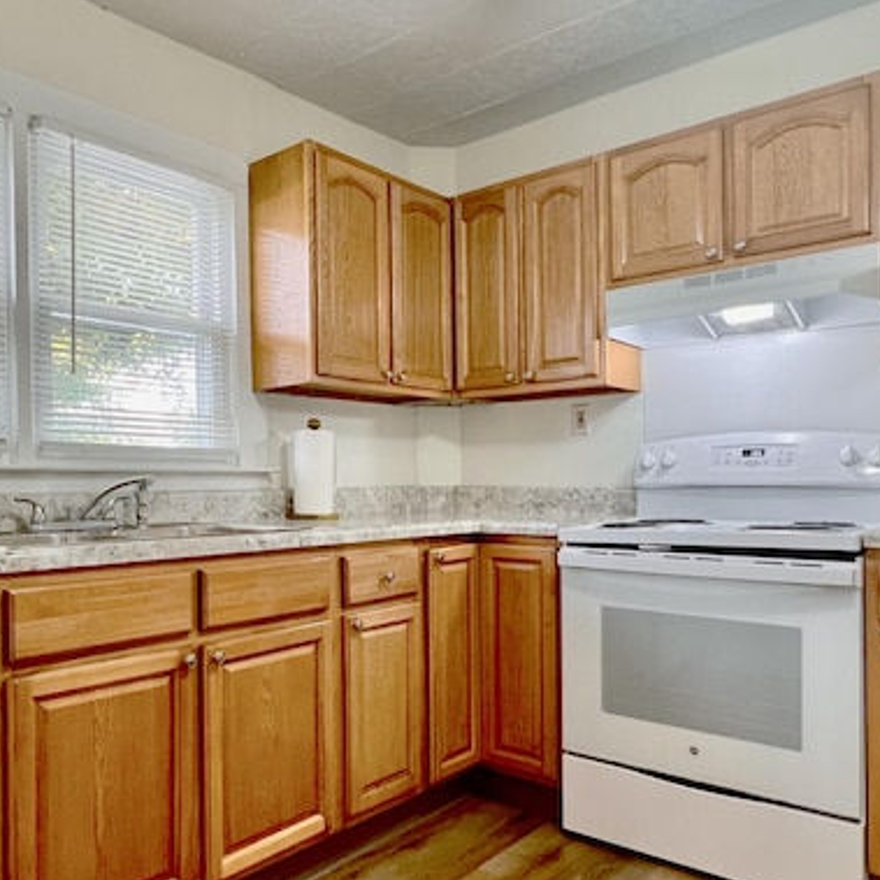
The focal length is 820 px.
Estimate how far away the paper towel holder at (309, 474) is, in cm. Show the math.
Opposite edges: (312, 416), (311, 519)
Physical size ≈ 35.8 cm
Size in the image = √((312 − 311)² + (519 − 416)²) = 103 px
Distance = focal length × physical size ÷ size in the image = 820 × 35.8 ÷ 103 = 285.0 cm
